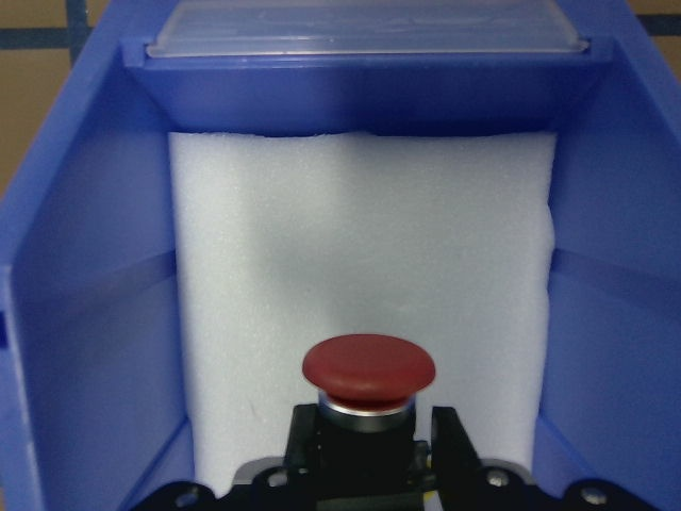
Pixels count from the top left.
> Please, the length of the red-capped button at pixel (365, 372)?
approx. 37 millimeters
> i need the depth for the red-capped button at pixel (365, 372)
approx. 132 millimeters
